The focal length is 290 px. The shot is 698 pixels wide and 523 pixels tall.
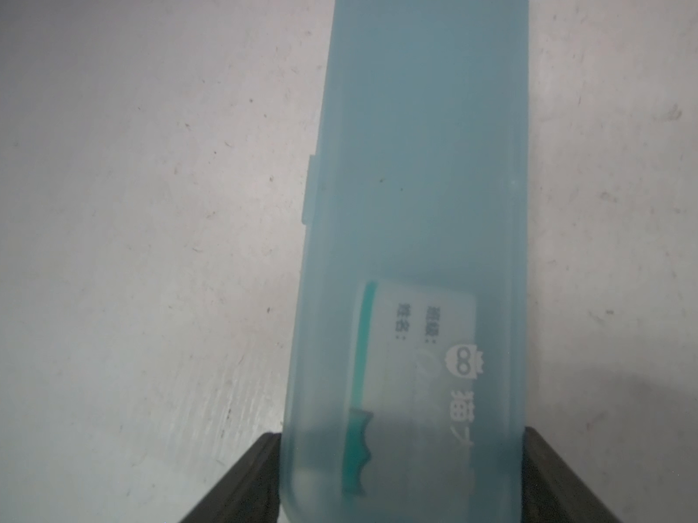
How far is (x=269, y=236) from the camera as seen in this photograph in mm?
129

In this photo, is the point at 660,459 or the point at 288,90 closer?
the point at 660,459

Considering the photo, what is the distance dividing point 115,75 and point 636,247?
0.252 metres

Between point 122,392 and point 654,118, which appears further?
point 122,392

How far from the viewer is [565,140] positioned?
0.343ft

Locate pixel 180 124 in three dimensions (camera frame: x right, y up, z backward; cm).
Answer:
(-8.2, 6.3, -15.3)

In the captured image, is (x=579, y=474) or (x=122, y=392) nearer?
(x=579, y=474)

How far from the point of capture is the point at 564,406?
0.089 meters

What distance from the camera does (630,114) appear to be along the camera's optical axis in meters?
0.100

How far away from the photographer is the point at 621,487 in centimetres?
8.1

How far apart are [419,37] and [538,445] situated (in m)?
0.146

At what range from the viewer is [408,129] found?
118mm

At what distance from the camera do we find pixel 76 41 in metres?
0.184

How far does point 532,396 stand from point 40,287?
0.222 metres

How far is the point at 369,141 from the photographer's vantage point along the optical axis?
0.121 m

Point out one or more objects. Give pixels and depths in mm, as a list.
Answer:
- teal-blue pencil case (418, 181): 113 mm

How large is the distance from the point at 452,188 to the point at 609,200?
5.4 centimetres

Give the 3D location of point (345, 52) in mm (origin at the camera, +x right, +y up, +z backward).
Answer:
(-1, 87, -134)
